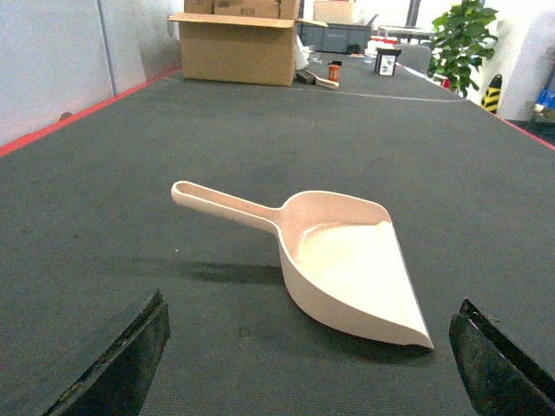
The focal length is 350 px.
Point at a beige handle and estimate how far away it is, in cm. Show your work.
Pixel: (187, 194)
Opposite edges: (172, 189), (274, 220)
Size in the image = √((274 − 172)² + (220 − 189)²) = 107 px
Actual size ≈ 11.9 cm
Depth = focal length × actual size ÷ size in the image = 350 × 11.9 ÷ 107 = 38.9 cm
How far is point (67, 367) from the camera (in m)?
0.069
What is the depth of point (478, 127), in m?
1.069
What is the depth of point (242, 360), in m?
0.315
